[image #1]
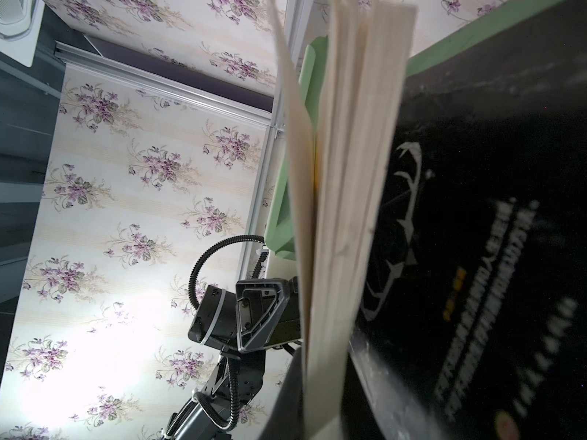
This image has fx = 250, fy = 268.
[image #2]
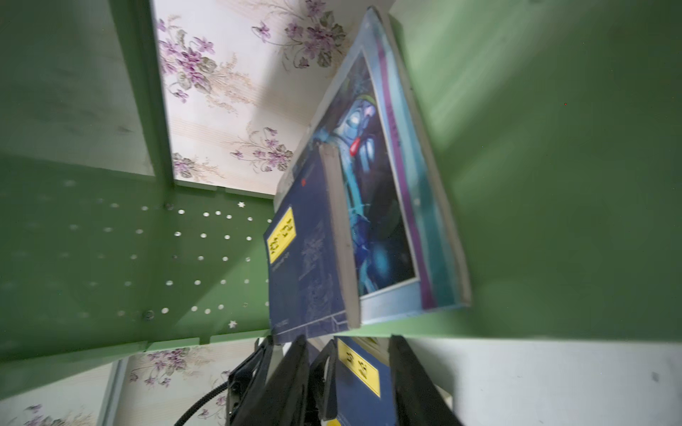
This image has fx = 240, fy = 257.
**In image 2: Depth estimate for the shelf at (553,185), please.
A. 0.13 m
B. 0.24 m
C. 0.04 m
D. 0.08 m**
D.

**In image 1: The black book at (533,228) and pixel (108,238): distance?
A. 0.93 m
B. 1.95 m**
A.

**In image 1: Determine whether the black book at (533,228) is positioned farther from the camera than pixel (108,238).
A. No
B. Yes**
A.

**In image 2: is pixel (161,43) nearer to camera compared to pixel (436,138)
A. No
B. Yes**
A.

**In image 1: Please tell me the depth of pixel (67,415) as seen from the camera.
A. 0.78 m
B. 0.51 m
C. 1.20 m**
A.

